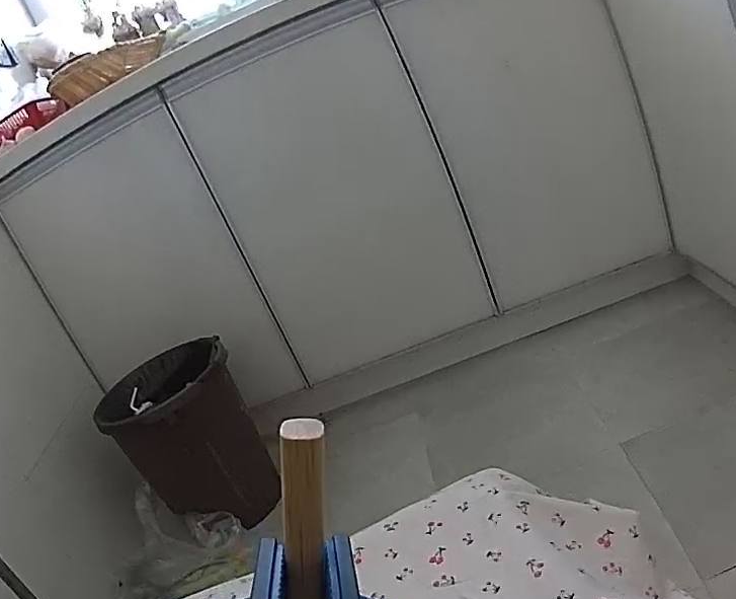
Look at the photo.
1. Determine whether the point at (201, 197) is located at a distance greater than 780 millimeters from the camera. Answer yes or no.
yes
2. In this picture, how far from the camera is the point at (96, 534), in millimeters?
975 millimeters
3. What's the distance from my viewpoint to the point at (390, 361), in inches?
49.4 inches
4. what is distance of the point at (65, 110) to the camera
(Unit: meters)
1.122 meters
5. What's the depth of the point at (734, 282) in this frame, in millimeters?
982 millimeters
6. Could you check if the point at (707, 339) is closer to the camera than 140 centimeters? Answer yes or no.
yes
